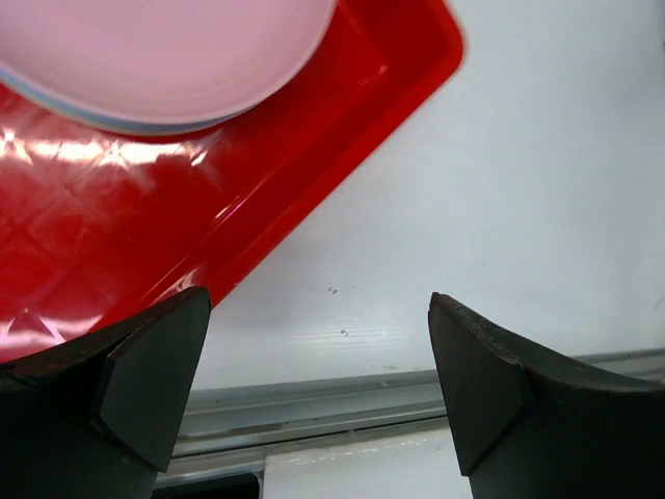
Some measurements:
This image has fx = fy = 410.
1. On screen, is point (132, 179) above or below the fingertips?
Above.
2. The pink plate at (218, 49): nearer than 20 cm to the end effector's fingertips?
Yes.
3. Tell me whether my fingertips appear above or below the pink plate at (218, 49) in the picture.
Below.
